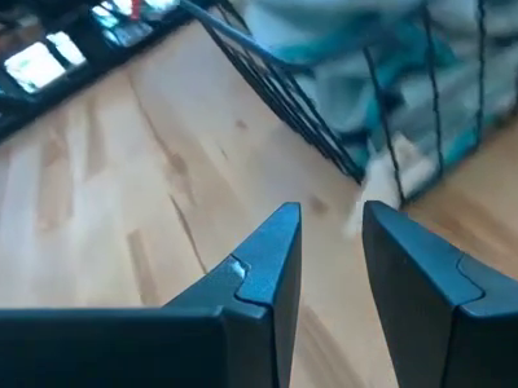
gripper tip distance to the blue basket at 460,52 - 118 mm
